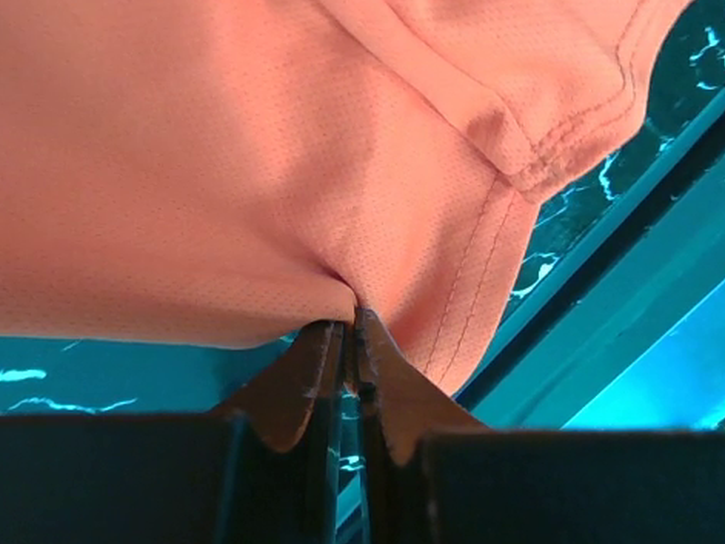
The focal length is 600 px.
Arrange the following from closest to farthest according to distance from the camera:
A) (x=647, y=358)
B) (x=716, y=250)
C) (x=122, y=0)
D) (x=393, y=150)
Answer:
(x=122, y=0) → (x=393, y=150) → (x=716, y=250) → (x=647, y=358)

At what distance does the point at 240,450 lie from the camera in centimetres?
3.8

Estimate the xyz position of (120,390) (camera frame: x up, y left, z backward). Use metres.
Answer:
(-0.035, 0.072, -0.180)

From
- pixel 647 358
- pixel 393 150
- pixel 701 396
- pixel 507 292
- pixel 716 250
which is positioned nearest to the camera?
pixel 393 150

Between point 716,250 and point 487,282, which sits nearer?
point 487,282

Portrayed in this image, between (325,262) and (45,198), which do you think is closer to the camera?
(45,198)

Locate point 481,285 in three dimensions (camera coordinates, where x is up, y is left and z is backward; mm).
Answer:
(-3, -31, -158)

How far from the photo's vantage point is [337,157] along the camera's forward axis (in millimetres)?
134

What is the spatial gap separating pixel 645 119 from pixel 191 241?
0.527ft

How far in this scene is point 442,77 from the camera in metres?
0.13

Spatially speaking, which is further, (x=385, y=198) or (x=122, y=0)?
(x=385, y=198)

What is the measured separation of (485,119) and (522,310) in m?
0.15

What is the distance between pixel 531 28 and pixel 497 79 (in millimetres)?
12

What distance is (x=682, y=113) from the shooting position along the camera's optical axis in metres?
0.21

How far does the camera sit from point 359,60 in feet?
0.41

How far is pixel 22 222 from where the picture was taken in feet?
0.38

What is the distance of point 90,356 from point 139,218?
5.8cm

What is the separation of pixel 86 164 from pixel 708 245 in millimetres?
297

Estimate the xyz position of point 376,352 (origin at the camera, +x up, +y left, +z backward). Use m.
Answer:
(-0.014, -0.002, -0.110)

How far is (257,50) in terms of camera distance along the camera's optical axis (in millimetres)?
115

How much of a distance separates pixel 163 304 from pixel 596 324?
244 mm

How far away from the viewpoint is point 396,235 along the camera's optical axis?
14.7 centimetres

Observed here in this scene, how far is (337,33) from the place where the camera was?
0.389 feet
